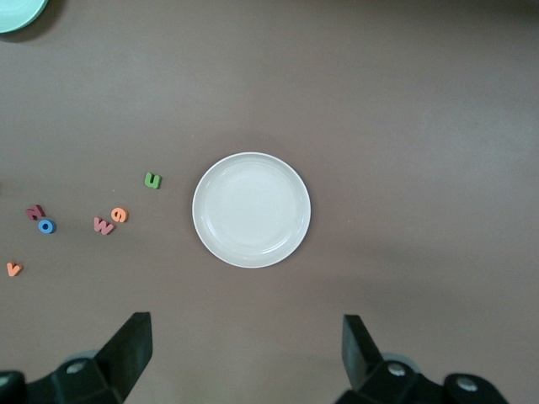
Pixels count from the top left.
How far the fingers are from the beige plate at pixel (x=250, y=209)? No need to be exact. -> ~408 mm
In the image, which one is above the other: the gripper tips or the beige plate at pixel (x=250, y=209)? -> the beige plate at pixel (x=250, y=209)
